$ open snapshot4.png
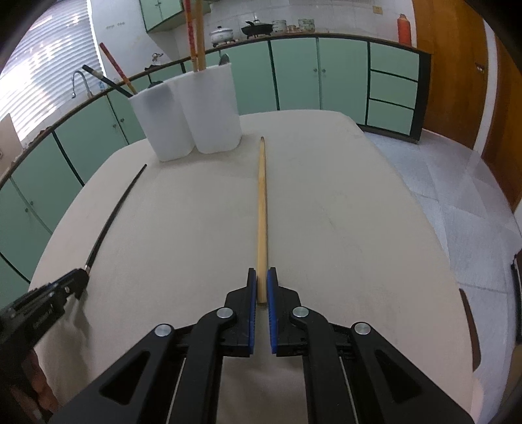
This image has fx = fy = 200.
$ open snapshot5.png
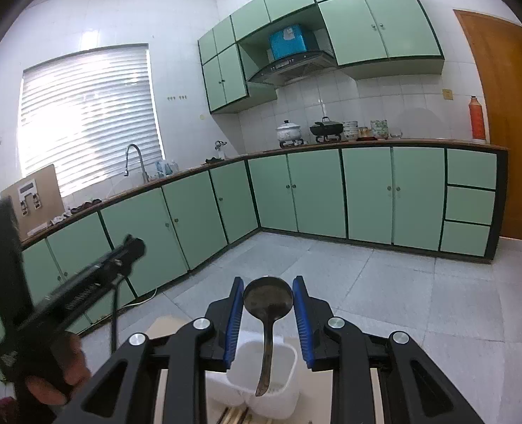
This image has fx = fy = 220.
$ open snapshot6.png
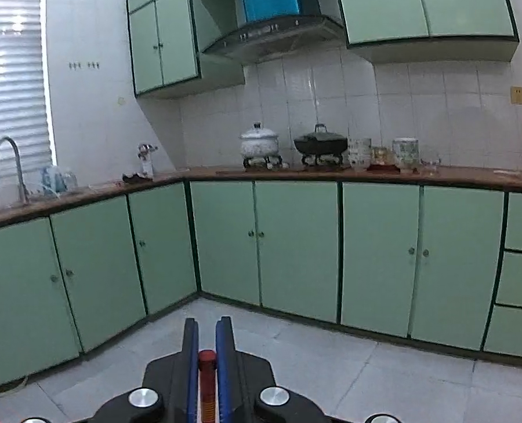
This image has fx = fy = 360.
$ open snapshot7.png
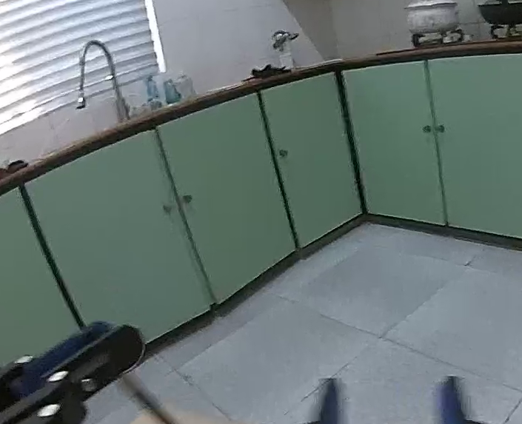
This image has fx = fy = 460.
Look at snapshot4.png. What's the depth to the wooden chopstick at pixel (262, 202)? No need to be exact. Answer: Measured from the camera, the wooden chopstick at pixel (262, 202) is 177 mm away.
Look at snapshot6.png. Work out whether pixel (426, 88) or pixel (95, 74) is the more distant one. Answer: Comparing pixel (426, 88) with pixel (95, 74), the object at greater depth is pixel (95, 74).
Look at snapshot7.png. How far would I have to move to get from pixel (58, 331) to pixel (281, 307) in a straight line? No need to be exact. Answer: From pixel (58, 331) to pixel (281, 307) it is 806 mm.
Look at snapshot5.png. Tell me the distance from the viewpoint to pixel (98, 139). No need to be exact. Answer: From the lens, pixel (98, 139) is about 1438 mm away.
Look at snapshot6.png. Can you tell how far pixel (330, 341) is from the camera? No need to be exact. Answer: Pixel (330, 341) has a depth from the camera of 1613 mm.
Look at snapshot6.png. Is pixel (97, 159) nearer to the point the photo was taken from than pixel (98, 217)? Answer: no
